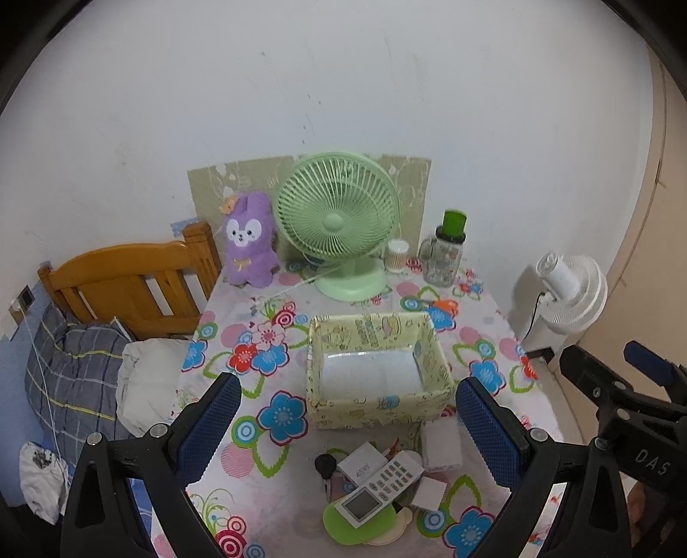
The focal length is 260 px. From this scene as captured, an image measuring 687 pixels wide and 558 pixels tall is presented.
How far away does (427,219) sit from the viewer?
665 mm

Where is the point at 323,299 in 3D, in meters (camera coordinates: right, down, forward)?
(-0.053, -0.002, 0.595)

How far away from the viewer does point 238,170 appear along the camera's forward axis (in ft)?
1.74

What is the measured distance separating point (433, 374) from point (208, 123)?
683 millimetres

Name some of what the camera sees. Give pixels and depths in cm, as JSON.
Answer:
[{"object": "floral table", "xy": [241, 447], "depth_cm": 34.0}, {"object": "yellow storage box", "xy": [378, 406], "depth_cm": 31.0}]

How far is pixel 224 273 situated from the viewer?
2.190 feet

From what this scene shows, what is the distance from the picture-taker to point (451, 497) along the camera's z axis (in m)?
0.28

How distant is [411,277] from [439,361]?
33.1 cm

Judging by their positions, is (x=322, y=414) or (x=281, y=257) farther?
(x=281, y=257)

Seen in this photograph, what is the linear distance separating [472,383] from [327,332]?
345 mm

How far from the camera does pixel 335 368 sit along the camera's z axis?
1.465 ft

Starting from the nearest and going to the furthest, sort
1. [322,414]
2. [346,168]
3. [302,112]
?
[322,414], [346,168], [302,112]

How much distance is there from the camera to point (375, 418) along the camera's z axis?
340 mm

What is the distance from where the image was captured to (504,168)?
1.852ft

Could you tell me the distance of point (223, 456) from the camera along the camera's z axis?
32.3cm

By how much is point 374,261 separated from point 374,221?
252 mm

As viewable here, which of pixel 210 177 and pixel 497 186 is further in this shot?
pixel 497 186

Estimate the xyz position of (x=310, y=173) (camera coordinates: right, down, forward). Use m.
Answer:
(-0.057, -0.198, 0.376)
